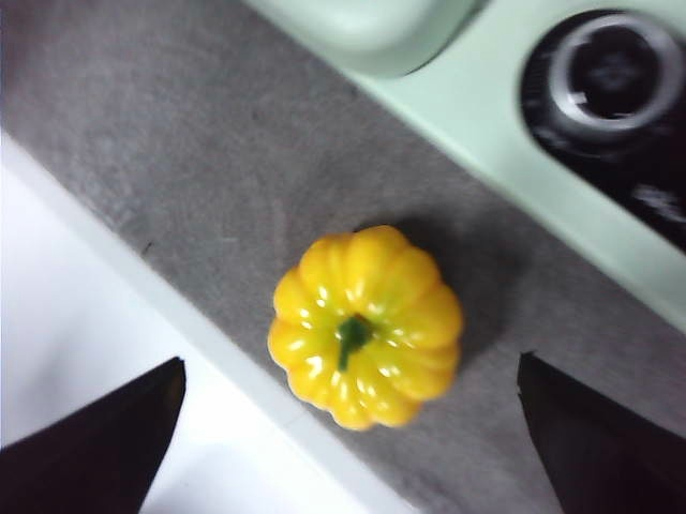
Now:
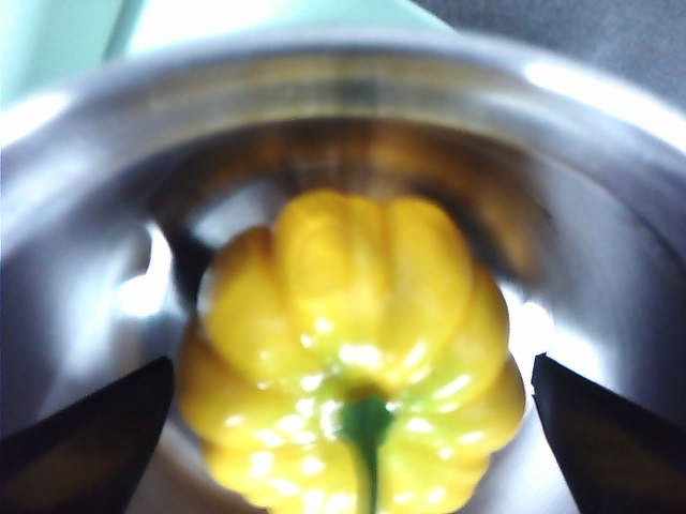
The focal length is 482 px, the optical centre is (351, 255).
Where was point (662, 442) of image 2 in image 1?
on the gripper
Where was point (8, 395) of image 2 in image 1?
out of view
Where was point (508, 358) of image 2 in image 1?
moved
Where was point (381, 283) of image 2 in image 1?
moved
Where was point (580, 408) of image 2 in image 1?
on the gripper
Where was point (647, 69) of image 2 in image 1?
out of view
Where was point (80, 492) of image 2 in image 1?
on the gripper
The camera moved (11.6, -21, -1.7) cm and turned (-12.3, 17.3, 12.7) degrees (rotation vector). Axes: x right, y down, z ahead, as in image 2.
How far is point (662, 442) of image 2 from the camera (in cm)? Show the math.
Same point in image 1: it moves with the camera, so can't triangulate
Depth: about 7.9 cm
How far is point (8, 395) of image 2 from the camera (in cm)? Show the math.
Same point in image 1: out of view, so can't triangulate
Depth: about 14.0 cm
